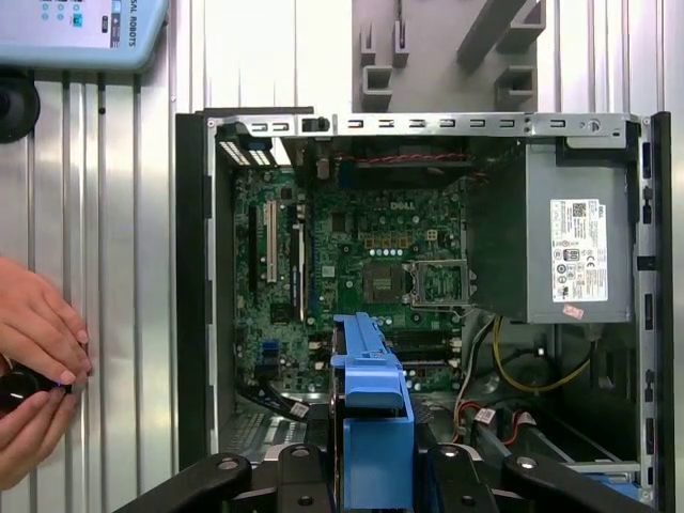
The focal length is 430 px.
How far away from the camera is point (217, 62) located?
1.575 ft

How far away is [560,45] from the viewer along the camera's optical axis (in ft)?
1.58

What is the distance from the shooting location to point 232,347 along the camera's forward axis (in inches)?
17.21

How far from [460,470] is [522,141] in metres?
0.28

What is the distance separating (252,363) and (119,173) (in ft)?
0.86

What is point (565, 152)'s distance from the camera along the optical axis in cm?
31.3

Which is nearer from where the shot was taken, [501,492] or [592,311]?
[501,492]

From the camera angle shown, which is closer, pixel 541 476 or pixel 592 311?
pixel 541 476

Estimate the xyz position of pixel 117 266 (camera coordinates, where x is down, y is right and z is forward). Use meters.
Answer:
(0.006, -0.252, 0.477)

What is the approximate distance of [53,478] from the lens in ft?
1.56

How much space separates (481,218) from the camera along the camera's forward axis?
1.382 feet

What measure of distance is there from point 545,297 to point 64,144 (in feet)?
1.71

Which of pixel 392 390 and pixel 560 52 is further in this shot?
pixel 560 52

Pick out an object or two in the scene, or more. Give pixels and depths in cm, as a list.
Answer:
- table (140, 268): 47.7 cm

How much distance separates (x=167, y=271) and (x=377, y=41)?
35.1 centimetres

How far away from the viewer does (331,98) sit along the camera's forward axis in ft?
1.58

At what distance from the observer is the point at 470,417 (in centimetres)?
41.8

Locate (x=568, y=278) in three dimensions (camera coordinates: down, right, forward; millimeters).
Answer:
(13, 174, 320)
